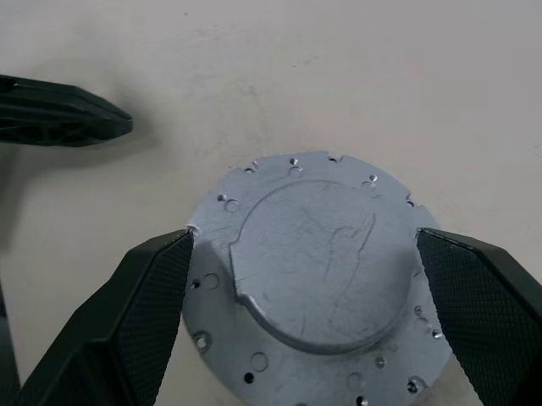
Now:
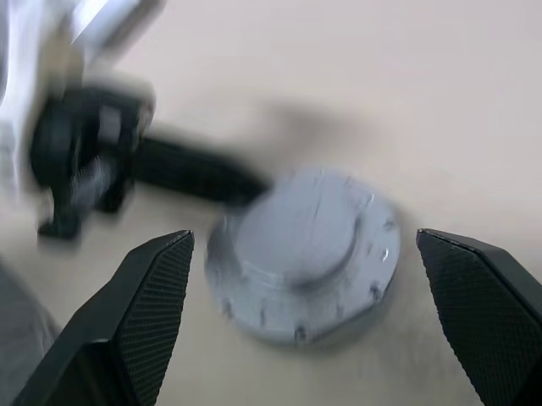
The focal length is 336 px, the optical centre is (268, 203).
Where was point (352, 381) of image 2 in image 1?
out of view
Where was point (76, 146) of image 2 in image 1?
moved
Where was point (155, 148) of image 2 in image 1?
moved
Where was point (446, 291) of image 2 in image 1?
on the gripper
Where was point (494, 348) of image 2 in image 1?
on the gripper
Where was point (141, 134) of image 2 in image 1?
moved
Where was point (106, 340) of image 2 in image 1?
on the gripper
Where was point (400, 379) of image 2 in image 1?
out of view
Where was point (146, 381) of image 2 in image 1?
on the gripper
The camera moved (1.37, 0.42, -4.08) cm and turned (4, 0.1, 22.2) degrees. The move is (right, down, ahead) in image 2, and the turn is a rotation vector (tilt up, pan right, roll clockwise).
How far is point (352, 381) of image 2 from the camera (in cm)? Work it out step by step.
Same point in image 1: out of view, so can't triangulate
Depth by eye ≈ 14.3 cm
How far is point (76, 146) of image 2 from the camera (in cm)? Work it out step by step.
Same point in image 1: it moved, so can't triangulate
Depth by eye ≈ 13.4 cm
